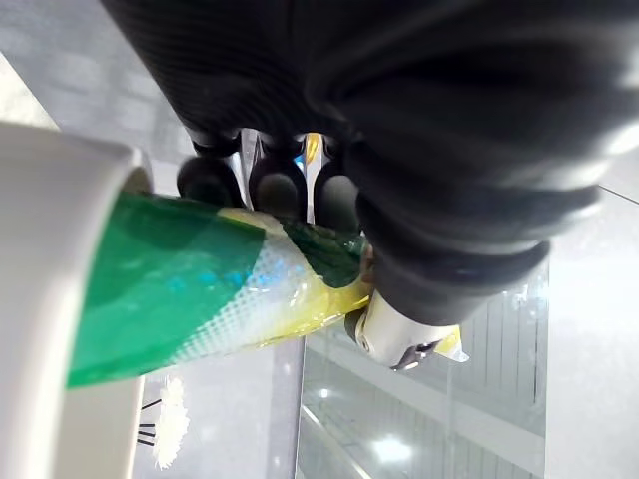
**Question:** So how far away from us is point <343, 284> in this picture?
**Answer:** That's 3 in.

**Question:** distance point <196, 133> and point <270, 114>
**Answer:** Best guess: 1 in.

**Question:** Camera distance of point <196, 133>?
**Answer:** It's roughly 4 in from the lens.

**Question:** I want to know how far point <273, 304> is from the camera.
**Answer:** Close to 3 in.

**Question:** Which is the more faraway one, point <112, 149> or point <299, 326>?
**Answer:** It would be point <299, 326>.

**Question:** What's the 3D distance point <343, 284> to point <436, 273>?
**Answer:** About 1 in apart.

